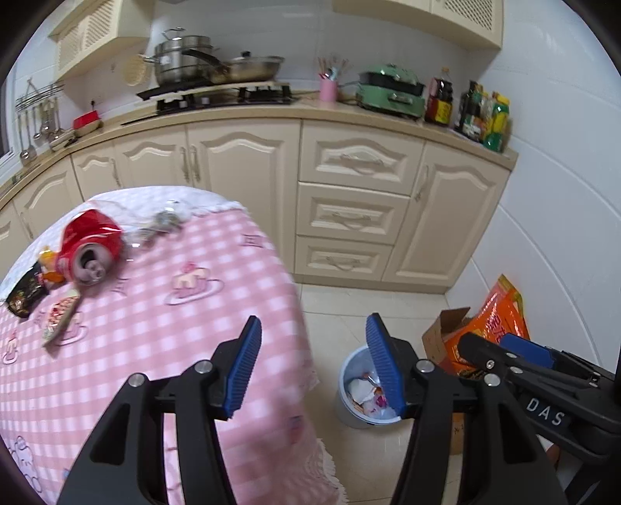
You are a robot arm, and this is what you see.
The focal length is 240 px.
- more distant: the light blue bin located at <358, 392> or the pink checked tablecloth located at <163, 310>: The light blue bin.
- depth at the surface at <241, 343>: 9.4 cm.
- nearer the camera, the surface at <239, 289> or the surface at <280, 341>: The surface at <280, 341>.
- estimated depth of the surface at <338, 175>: 77.3 cm.
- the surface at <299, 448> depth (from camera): 12.4 cm.
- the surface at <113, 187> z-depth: 79.6 cm.
